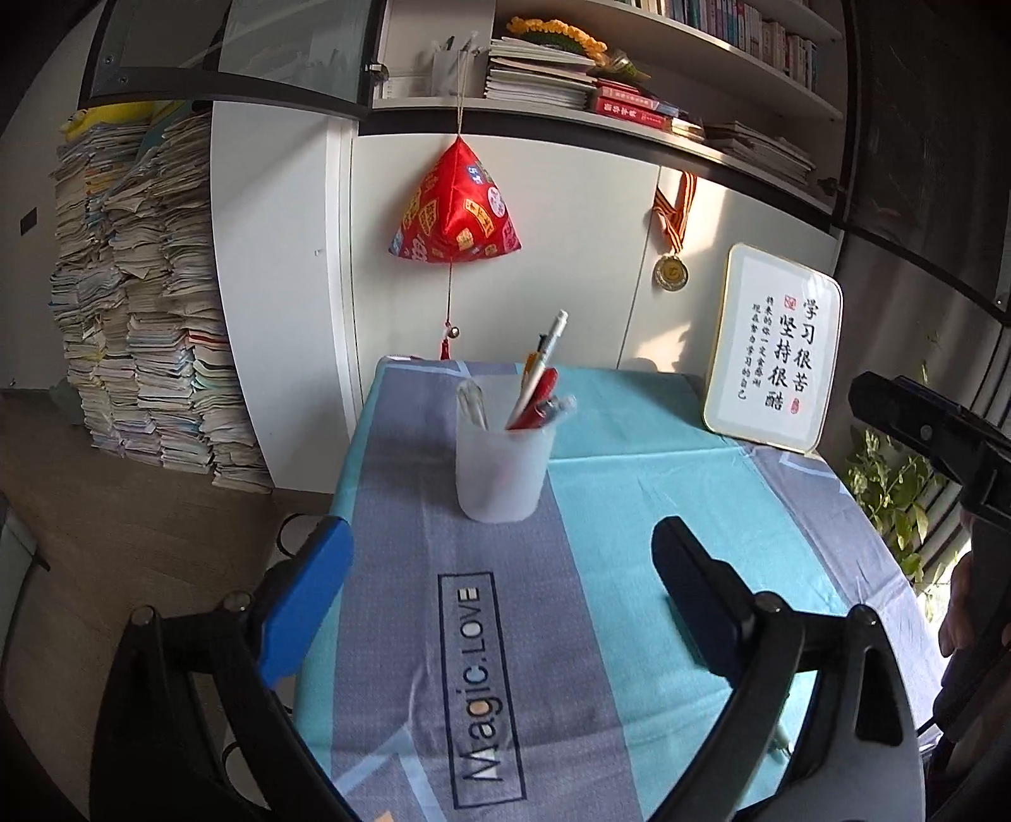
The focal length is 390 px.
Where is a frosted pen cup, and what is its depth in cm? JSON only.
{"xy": [500, 466], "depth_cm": 26.0}
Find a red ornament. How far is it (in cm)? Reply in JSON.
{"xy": [454, 218], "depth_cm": 43.3}
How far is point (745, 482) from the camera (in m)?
0.356
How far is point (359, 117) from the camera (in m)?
0.438
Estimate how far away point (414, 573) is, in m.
0.248
